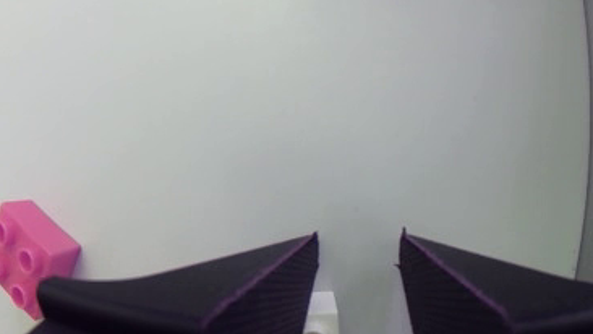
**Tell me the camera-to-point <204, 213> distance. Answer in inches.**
4.7

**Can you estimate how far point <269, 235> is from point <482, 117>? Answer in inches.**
3.3

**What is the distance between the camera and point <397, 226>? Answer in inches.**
4.6

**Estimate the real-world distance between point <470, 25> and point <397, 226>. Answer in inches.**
3.0

